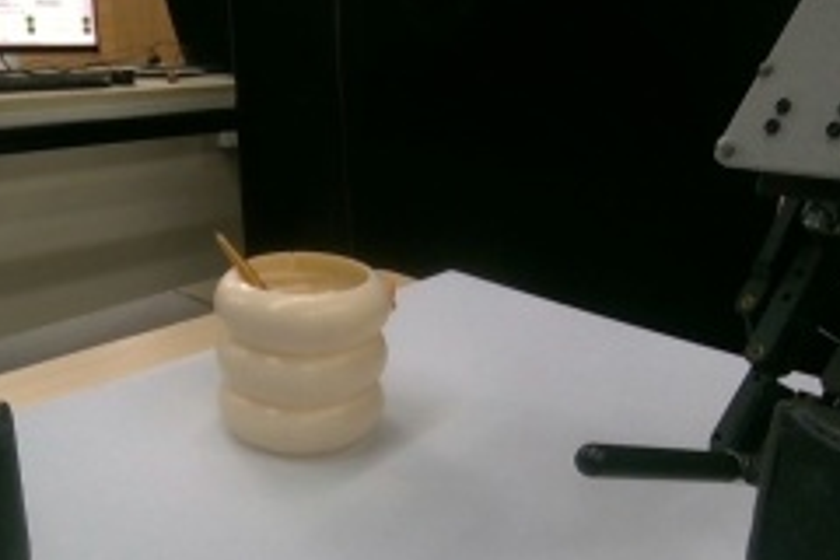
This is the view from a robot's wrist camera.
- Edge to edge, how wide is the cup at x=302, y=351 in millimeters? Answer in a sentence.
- I'd put it at 96 millimetres.
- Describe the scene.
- A cream-coloured ribbed cup with a thin brown stick poking out of it stands on a white surface. Dark mechanical parts are visible at the right, and the background is mostly black. At the upper left there is a desk with part of a lit screen.
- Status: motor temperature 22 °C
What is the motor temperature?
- The motor temperature is 22 °C.
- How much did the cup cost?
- Can't tell from the photo.
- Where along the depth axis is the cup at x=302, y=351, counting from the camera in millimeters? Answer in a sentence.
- It's 417 millimetres away.
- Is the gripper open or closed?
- The gripper looks open.
